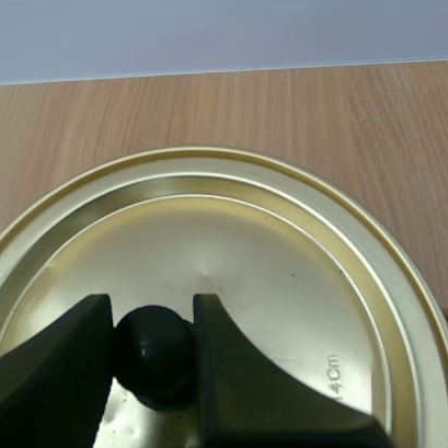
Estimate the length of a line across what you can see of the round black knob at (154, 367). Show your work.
True size: about 2.8 cm
Endpoints: (154, 306), (154, 410)
Size in the image = 410 - 306 = 104 px
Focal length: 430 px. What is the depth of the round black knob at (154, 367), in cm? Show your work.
Depth = focal length * true size / size in the image = 430 * 2.8 / 104 = 11.6 cm
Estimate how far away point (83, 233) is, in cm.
14.9
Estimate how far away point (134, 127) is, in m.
0.251
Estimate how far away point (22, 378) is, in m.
0.073
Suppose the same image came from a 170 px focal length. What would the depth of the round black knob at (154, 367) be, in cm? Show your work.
Depth = focal length * true size / size in the image = 170 * 2.8 / 104 = 4.6 cm
